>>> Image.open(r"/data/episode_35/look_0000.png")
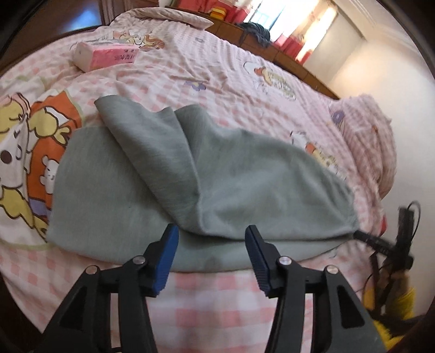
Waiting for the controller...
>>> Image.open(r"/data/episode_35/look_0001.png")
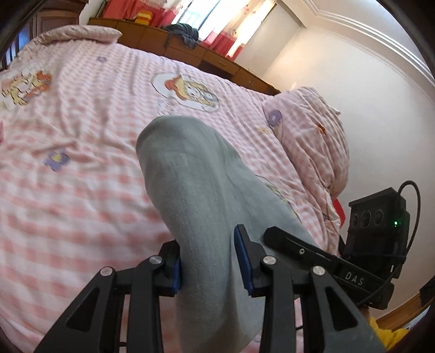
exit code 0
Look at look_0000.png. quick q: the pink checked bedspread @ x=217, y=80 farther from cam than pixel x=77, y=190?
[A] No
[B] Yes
B
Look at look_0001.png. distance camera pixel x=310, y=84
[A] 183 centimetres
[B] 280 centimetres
A
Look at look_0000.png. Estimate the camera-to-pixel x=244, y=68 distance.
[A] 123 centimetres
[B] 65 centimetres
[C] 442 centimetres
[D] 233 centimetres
B
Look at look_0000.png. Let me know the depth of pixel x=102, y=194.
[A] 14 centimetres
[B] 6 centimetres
A
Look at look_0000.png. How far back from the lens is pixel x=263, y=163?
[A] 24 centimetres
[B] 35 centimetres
A
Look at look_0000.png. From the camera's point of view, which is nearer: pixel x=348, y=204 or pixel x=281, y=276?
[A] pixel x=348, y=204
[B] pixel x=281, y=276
B
